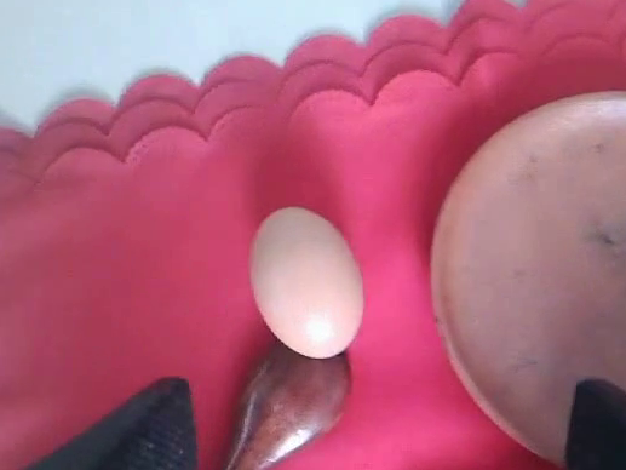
In the image, the sideways direction toward the smooth egg for the gripper is left.
In the image, the red cloth at pixel x=142, y=267 is, relative to the smooth egg, on the left.
To place the round matte brown plate at pixel x=613, y=267 at the smooth egg, the robot would have to move it horizontally to the left in the image.
